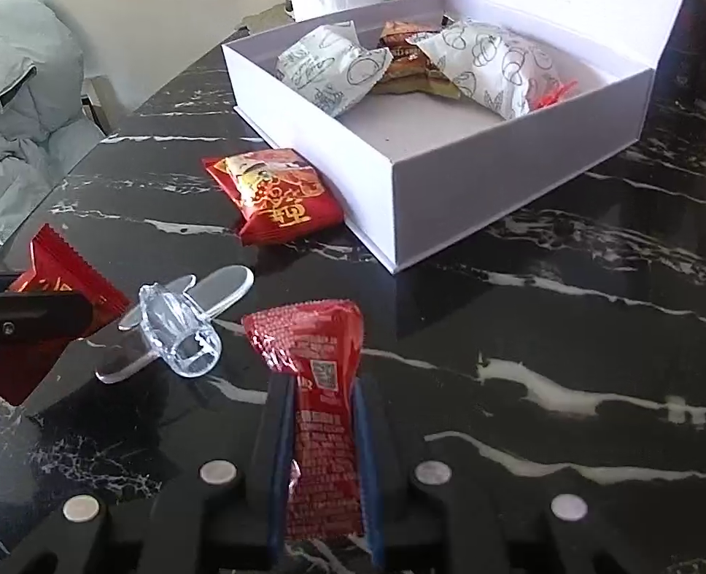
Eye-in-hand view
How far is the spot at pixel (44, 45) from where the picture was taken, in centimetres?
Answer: Depth: 60.6 centimetres.
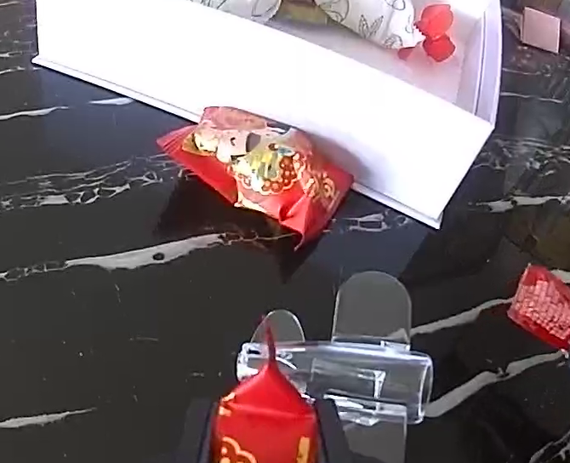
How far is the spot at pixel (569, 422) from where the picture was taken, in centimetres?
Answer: Depth: 18.0 centimetres.
